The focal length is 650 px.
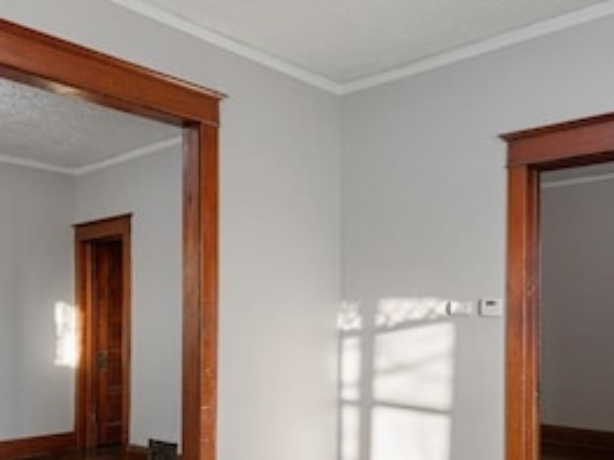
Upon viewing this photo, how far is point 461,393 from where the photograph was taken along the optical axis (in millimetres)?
3609

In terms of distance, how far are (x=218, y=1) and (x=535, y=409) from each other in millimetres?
2685

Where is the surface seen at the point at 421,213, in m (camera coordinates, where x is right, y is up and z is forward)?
(0.71, 0.08, 3.98)

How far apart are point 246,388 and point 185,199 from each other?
1129mm

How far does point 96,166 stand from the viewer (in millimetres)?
6994

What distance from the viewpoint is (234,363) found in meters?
3.76

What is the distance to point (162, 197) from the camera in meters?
6.18

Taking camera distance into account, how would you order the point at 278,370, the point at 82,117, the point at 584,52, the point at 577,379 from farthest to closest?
the point at 577,379
the point at 82,117
the point at 278,370
the point at 584,52

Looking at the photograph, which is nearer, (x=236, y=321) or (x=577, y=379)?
(x=236, y=321)

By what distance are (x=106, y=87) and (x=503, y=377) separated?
250 centimetres

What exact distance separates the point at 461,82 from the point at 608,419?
429 cm

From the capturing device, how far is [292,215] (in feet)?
13.8

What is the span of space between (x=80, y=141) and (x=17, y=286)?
5.42 ft

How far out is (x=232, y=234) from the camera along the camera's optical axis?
3.84 m

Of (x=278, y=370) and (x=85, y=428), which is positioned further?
(x=85, y=428)

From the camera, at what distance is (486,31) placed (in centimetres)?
369

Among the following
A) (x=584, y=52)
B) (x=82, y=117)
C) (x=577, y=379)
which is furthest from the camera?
(x=577, y=379)

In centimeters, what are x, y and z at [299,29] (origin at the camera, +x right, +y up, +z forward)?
(-1, 107, 381)

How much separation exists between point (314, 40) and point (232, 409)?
2.16m

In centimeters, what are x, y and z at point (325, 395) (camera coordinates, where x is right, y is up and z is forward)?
(13, -111, 422)

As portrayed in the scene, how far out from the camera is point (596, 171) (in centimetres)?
654

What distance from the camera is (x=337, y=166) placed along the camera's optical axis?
4.52m

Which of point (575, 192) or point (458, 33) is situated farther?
point (575, 192)
